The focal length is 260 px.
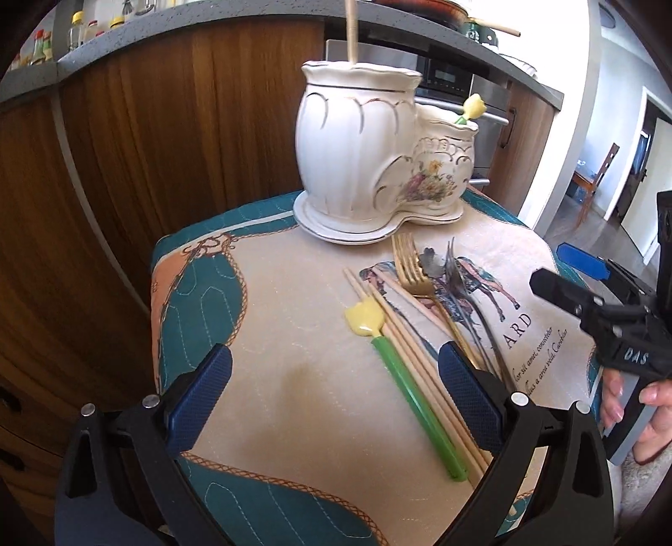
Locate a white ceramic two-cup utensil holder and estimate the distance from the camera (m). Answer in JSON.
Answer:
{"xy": [370, 155], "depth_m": 0.152}

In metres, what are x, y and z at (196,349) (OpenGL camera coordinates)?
(-0.089, -0.048, -0.148)

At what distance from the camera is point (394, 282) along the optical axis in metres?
0.20

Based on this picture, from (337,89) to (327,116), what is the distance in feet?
0.07

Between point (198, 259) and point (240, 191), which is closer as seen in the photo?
point (198, 259)

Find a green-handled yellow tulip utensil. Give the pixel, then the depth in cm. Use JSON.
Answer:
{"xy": [399, 370], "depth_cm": 14.6}

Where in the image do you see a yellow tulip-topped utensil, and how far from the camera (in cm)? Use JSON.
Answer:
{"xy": [474, 107], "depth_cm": 18.1}

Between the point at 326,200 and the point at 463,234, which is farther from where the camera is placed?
the point at 463,234

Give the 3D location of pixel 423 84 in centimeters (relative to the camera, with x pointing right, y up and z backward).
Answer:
(19.4, 41.0, -41.8)

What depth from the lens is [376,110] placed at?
13.4 cm

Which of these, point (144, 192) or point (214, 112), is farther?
point (144, 192)

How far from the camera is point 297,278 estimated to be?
19.9 centimetres

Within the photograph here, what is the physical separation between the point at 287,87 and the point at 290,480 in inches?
19.17

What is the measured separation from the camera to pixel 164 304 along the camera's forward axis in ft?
0.56

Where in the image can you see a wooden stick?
[350, 30]

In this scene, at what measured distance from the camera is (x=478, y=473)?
100mm

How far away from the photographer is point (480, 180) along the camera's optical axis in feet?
2.15

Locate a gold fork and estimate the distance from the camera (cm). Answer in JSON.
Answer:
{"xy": [414, 269], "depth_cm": 21.0}

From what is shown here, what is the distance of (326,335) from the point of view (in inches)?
6.57

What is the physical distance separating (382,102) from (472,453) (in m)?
0.22

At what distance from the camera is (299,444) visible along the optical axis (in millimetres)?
117

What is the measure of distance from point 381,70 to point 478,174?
0.74 m
